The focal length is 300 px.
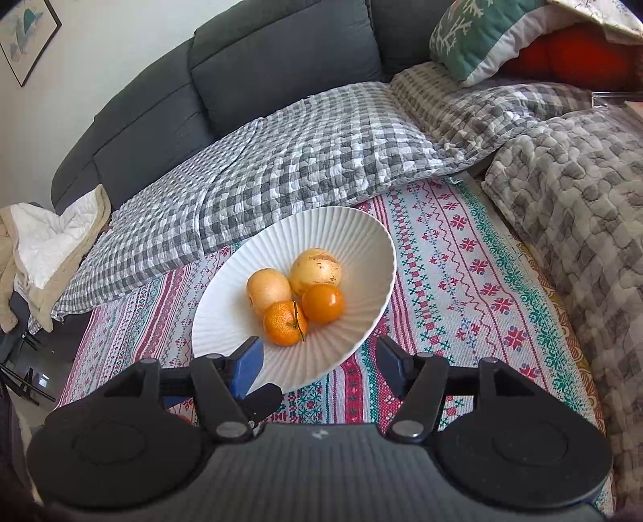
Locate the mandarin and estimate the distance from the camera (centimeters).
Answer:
(284,323), 23.9 centimeters

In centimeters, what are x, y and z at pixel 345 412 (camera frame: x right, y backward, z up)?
(1.9, -20.3, -10.3)

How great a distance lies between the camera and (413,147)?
12.96 inches

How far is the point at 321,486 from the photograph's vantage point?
0.041 meters

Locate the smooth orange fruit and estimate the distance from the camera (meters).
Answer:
(322, 304), 0.236 meters

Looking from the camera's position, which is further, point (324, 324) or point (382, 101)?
point (382, 101)

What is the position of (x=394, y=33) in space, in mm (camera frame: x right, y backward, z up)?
(195, -572, 617)

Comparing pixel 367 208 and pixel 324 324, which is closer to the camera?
pixel 324 324

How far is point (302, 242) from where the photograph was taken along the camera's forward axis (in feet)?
1.076

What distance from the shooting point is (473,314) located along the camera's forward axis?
7.65 inches

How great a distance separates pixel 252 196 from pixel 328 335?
0.258 meters

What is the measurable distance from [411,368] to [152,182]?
3.636 feet

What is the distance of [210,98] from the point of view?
78.0cm

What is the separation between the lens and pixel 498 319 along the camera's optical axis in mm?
182

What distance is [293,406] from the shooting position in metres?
0.228

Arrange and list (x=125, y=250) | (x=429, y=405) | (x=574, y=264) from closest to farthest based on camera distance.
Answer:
(x=429, y=405)
(x=574, y=264)
(x=125, y=250)

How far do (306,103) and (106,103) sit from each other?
1044mm

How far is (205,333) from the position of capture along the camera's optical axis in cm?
28.0

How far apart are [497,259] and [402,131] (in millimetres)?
240

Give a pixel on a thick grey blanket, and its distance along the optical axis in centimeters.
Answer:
(563, 201), 17.7 centimeters
